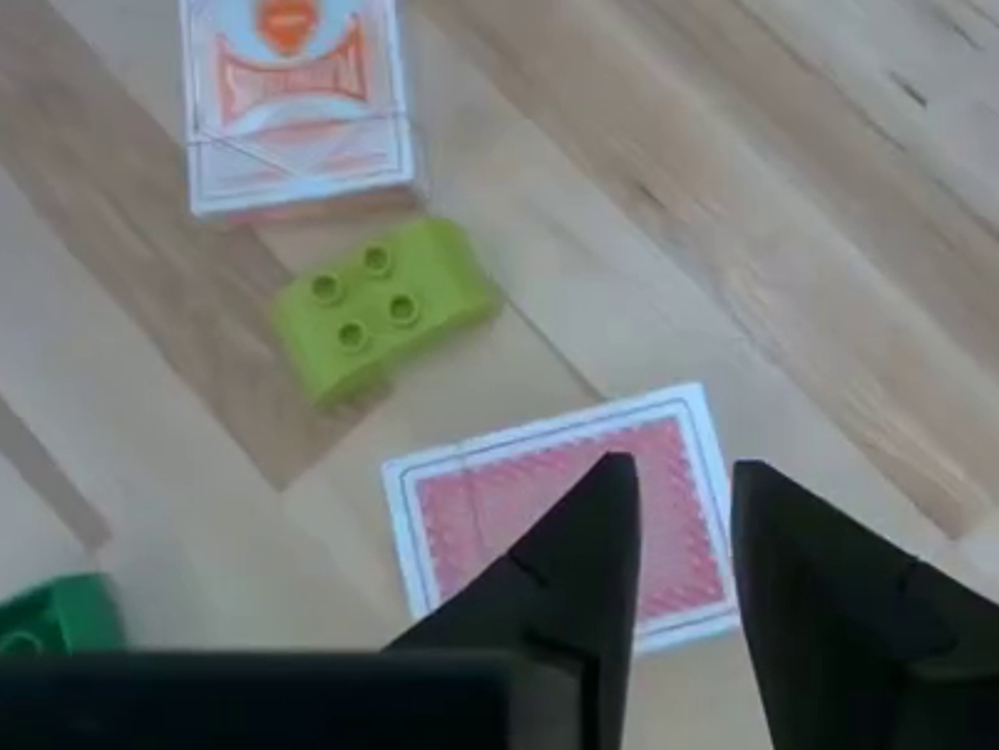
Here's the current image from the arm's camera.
[request] Euclidean distance, fingertips → the pink deck near (518, 497) in millimeters?
[reply] 119 mm.
